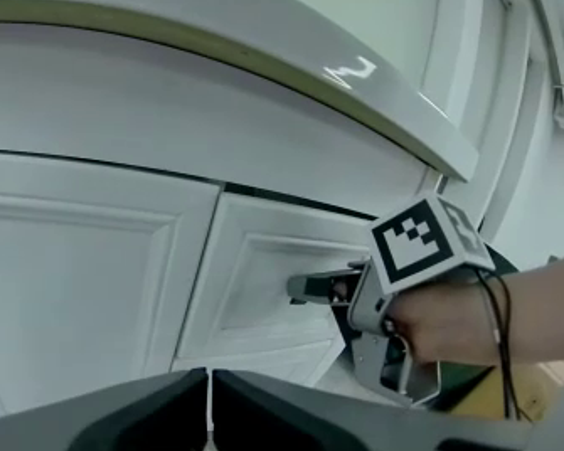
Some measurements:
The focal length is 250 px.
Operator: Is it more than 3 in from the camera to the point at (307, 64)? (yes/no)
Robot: yes
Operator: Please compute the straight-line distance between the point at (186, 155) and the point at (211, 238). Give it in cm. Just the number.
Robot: 8.1
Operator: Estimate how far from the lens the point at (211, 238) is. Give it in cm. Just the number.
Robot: 23.1
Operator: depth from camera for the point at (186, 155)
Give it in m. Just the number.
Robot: 0.190
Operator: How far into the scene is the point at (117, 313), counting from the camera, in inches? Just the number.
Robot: 8.3
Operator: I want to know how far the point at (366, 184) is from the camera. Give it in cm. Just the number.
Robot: 31.2
